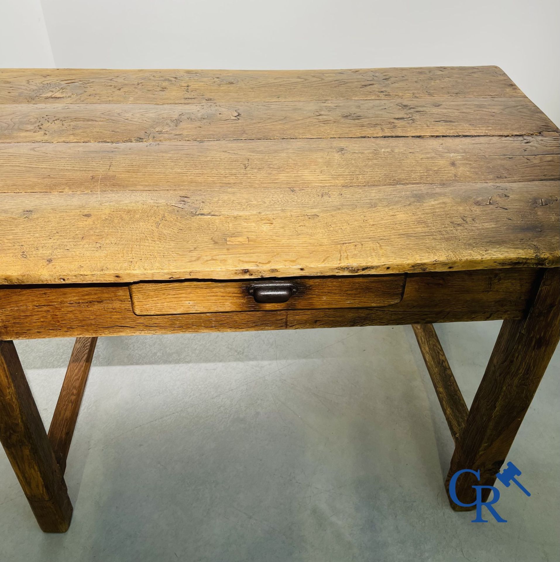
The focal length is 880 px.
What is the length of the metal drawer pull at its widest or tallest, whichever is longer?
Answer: 0.09 m
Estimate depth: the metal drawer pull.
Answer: 1.64 m
